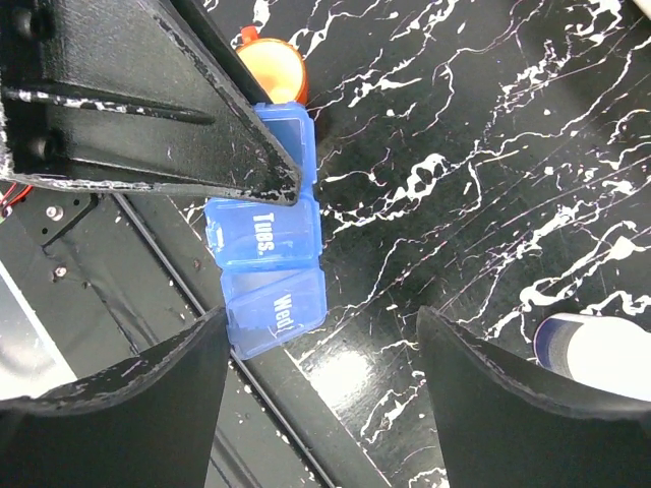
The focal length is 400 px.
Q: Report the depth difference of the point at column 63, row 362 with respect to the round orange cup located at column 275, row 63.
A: 51 millimetres
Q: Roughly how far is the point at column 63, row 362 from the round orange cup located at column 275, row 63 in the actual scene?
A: 316 millimetres
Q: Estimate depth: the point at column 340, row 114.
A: 343 millimetres
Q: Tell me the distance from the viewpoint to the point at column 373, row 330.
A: 320 millimetres
